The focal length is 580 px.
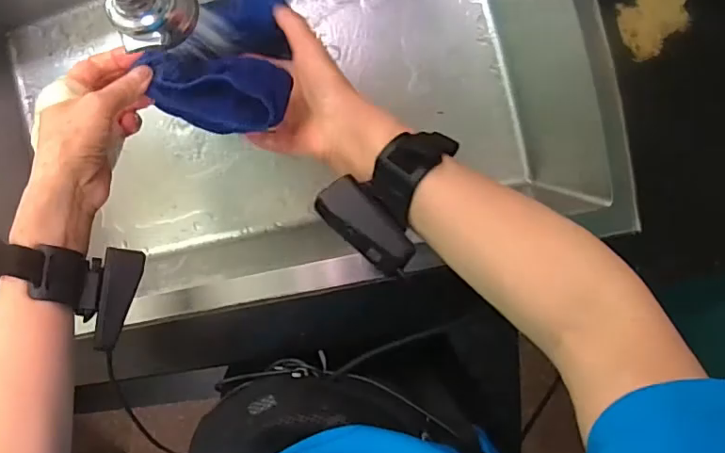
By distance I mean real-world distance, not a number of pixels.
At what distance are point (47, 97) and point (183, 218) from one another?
32.2cm

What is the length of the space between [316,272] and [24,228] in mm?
261

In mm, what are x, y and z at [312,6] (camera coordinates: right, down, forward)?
(-46, -259, 646)

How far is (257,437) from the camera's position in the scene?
1.379ft

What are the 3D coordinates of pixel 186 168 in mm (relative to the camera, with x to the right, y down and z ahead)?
(-204, -71, 660)

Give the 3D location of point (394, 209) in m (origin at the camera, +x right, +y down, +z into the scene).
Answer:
(0.022, -0.011, 0.393)

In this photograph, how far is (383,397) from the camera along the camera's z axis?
0.442 metres

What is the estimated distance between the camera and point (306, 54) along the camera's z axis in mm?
426

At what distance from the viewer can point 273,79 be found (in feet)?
1.380

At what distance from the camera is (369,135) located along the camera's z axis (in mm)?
406

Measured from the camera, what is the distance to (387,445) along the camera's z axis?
1.058ft

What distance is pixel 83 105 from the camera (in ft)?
1.137

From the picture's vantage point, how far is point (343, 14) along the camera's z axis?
25.71 inches

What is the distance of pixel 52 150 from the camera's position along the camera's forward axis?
32.8 centimetres
